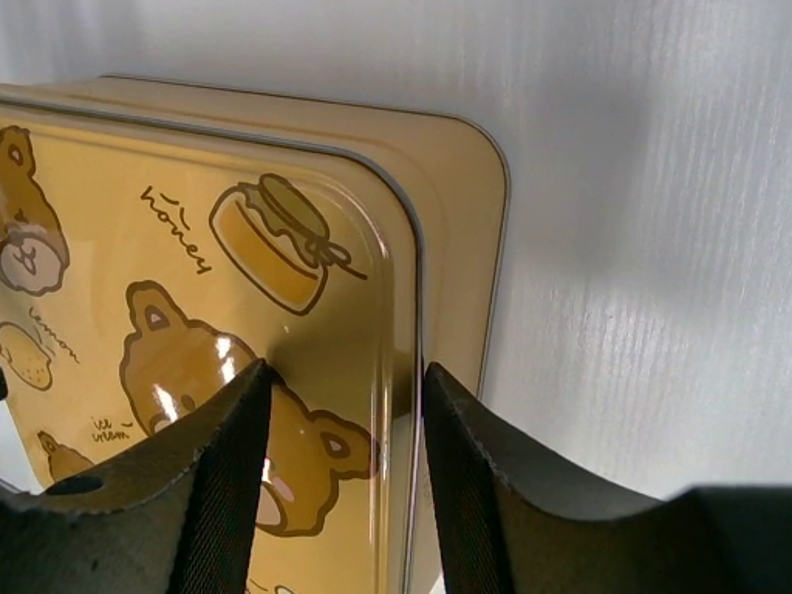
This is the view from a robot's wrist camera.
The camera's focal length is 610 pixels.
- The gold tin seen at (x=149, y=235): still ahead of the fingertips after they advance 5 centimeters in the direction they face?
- no
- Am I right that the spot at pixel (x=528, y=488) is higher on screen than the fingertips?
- No.
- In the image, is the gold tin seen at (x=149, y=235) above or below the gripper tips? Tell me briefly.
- The gold tin seen at (x=149, y=235) appears above the gripper tips in the image.
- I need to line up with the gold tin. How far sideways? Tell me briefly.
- Probably 4.9 centimeters to the left.
